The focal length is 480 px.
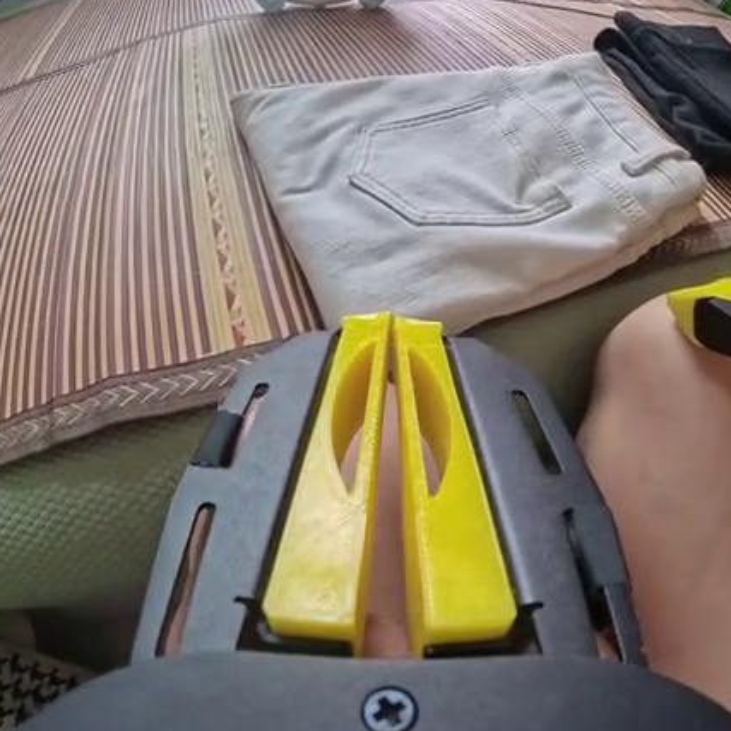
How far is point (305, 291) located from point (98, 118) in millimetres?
434

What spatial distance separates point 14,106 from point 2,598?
754 millimetres

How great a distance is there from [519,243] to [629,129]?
20.2cm

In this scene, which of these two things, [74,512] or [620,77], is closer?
[74,512]

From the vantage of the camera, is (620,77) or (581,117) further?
(620,77)

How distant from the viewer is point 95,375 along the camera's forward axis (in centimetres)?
32.7

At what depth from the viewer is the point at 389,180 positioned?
0.374m

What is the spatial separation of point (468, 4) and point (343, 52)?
0.376 metres

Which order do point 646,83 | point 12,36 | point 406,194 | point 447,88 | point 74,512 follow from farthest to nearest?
point 12,36, point 646,83, point 447,88, point 406,194, point 74,512

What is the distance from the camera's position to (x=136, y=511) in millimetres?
308

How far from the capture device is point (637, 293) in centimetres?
38.0

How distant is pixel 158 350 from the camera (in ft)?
1.127

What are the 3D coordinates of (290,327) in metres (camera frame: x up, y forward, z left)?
(0.028, 0.360, 0.057)

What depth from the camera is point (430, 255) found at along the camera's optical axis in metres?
0.330

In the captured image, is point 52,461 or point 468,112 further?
point 468,112

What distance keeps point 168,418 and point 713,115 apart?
2.316ft

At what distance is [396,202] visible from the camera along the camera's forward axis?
355 mm

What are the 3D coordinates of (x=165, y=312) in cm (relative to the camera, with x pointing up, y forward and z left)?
(4.1, 36.3, 15.9)

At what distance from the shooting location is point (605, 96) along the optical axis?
1.355ft

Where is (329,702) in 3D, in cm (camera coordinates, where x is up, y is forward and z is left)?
(-4.1, 5.0, 0.5)

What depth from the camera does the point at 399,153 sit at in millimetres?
399

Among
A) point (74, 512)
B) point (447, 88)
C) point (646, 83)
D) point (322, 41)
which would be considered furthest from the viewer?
point (322, 41)

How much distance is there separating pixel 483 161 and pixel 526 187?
0.154ft
